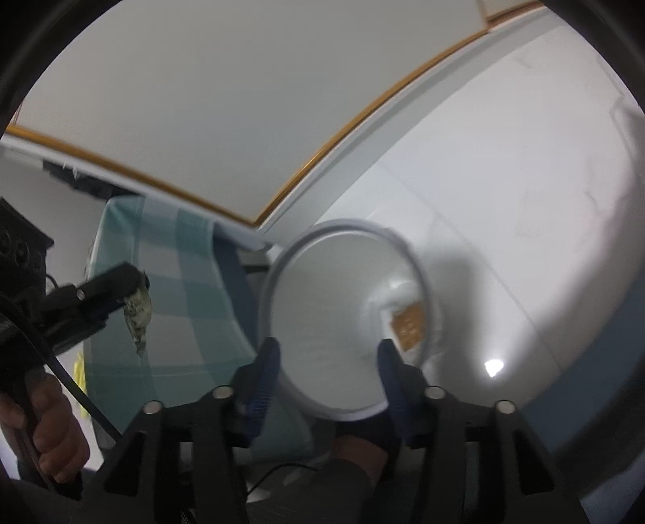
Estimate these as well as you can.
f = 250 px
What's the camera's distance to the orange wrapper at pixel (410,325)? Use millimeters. 361 mm
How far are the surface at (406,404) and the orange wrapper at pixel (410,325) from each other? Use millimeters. 303 mm
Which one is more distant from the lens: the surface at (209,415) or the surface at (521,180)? the surface at (521,180)
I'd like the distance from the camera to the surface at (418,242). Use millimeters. 437 mm
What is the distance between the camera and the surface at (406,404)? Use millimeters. 75 mm
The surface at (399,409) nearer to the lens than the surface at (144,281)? yes
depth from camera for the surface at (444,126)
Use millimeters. 434 mm
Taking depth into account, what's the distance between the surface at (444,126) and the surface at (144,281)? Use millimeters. 592 mm
